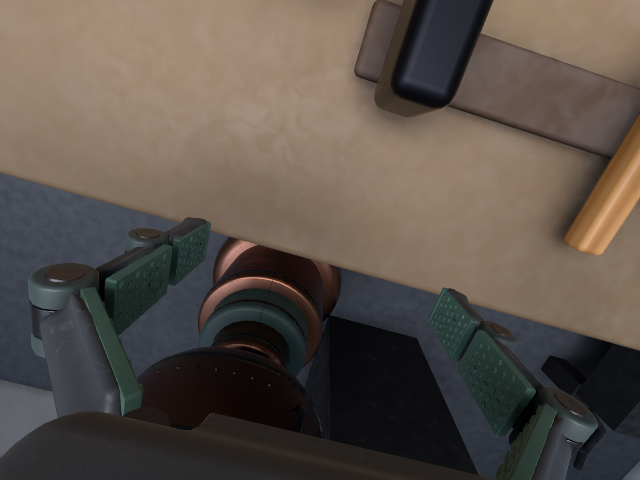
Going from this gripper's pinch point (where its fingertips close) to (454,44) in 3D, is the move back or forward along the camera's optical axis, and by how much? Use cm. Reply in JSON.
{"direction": "forward", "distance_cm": 6.0}

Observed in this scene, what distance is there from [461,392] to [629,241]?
1.386 metres

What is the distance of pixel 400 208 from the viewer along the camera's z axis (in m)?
0.415

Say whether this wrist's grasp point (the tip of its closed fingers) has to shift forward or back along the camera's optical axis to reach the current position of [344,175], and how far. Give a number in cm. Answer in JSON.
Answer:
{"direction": "forward", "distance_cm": 23.2}

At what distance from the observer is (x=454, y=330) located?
0.484 ft

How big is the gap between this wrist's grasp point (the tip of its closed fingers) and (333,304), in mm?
1010

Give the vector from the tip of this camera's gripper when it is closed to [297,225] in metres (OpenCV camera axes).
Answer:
(-0.036, -0.041, 0.258)

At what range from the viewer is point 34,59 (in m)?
0.365

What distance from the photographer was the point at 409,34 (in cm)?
23.3

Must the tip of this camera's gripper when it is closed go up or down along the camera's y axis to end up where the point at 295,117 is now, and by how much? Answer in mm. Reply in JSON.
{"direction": "up", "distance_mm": 181}

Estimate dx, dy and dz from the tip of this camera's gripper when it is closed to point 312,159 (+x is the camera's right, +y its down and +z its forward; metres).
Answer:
(-0.013, -0.130, 0.226)

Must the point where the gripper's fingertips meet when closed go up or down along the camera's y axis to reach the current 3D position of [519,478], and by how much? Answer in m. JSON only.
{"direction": "down", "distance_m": 0.036}

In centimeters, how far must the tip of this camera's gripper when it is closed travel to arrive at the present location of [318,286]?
82.4

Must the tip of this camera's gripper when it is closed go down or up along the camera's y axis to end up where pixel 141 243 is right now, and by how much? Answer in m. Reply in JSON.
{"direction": "up", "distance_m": 0.018}

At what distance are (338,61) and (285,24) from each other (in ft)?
0.248

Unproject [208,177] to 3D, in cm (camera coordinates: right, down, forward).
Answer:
(-15.8, -8.9, 40.7)

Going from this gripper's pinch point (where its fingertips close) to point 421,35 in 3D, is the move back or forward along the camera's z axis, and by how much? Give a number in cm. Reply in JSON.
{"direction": "forward", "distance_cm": 5.9}

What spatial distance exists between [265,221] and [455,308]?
0.320 metres

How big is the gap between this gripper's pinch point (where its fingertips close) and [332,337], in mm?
1130

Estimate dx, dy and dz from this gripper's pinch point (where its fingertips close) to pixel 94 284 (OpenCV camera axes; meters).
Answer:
(-0.072, -0.006, -0.081)
